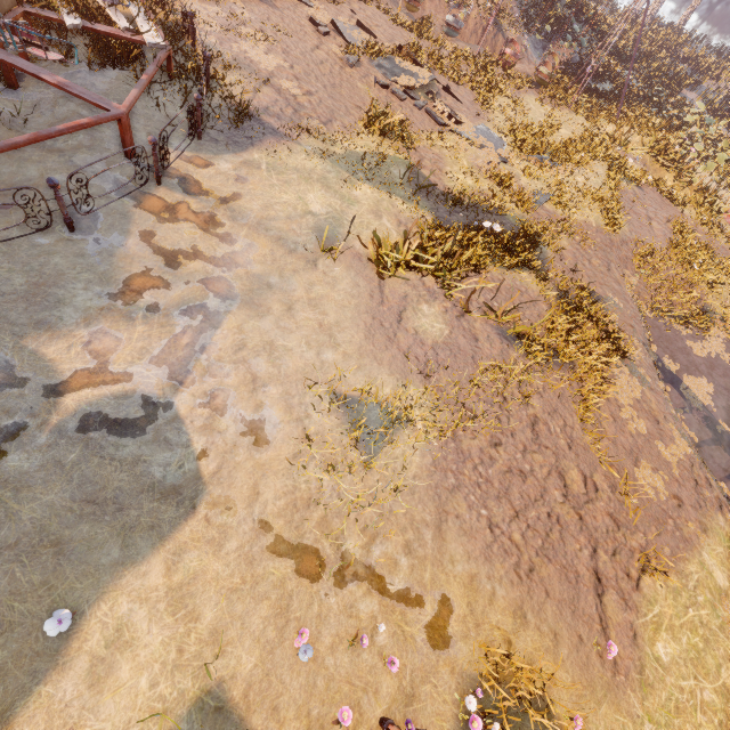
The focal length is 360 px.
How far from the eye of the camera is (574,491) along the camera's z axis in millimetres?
6848

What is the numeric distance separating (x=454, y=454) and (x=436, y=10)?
28.6 metres

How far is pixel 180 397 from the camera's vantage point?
543 centimetres

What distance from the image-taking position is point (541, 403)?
25.4 ft

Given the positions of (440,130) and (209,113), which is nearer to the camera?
(209,113)

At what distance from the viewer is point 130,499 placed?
4.59 m

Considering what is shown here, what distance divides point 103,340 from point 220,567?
3.71 m

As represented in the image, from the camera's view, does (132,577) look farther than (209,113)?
No

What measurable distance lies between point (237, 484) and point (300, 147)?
8387 millimetres

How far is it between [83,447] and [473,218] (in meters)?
10.5

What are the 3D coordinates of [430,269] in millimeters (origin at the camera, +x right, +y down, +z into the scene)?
(1467, -2130, 8164)

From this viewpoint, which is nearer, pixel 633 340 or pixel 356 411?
pixel 356 411

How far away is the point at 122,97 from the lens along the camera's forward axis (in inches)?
322

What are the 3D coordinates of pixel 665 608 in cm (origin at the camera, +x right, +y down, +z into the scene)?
(513, 415, 623)

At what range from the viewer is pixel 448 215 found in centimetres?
1028

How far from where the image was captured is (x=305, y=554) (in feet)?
16.1

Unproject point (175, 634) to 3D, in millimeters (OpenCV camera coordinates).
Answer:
(-2124, 3017, 4082)

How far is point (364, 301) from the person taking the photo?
753cm

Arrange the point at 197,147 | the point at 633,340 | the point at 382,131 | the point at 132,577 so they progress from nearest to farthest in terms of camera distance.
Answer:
1. the point at 132,577
2. the point at 197,147
3. the point at 633,340
4. the point at 382,131

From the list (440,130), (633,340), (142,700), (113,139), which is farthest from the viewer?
(440,130)

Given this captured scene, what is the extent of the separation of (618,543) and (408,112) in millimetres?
14538

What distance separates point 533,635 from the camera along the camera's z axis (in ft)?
17.4

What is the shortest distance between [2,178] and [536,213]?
1351 cm
